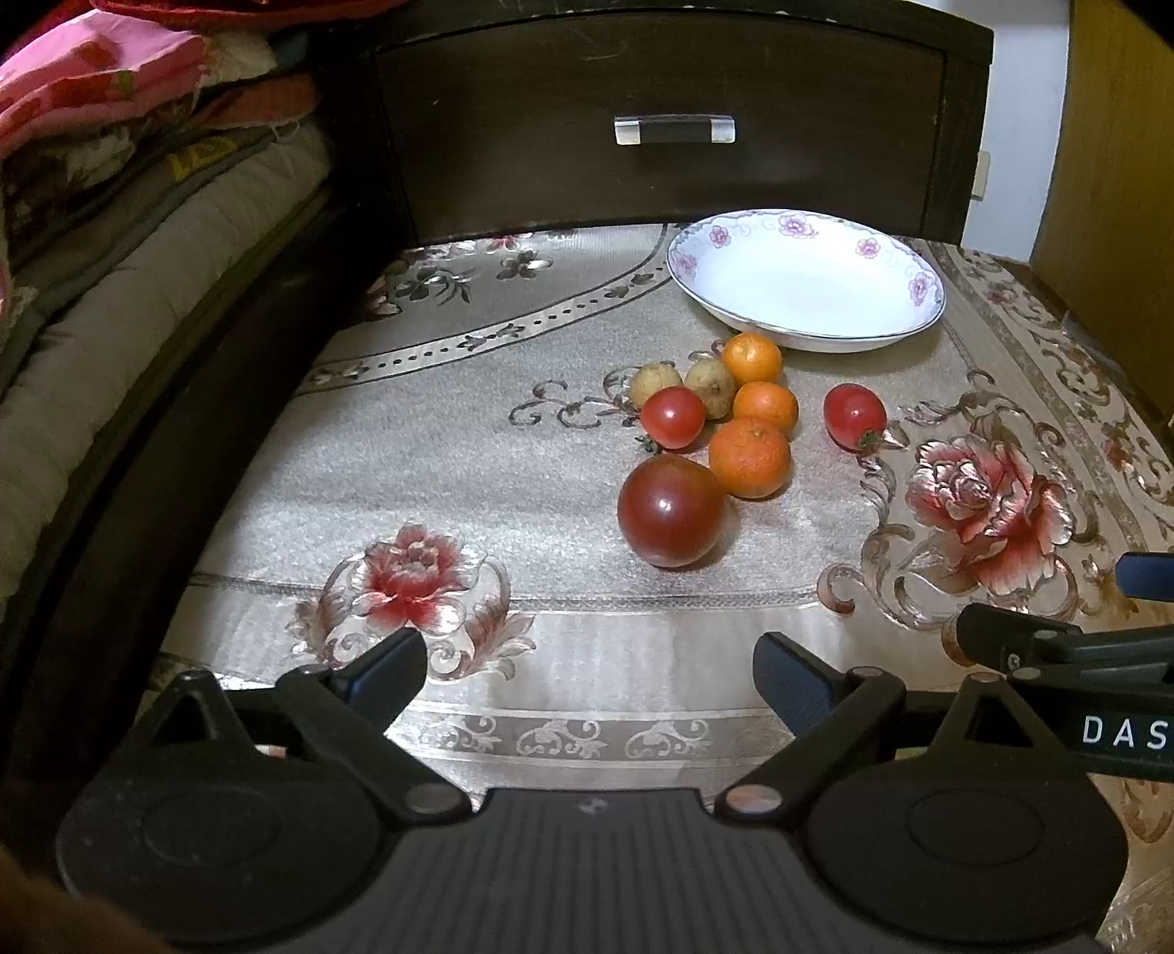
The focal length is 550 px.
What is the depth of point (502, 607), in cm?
20.8
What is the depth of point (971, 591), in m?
0.187
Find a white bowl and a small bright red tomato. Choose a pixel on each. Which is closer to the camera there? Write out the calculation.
White bowl: at (808, 279), depth ~ 33.7 cm
Small bright red tomato: at (674, 412), depth ~ 24.2 cm
Compare the depths: 24.2 < 33.7
Answer: small bright red tomato
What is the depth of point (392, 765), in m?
0.065
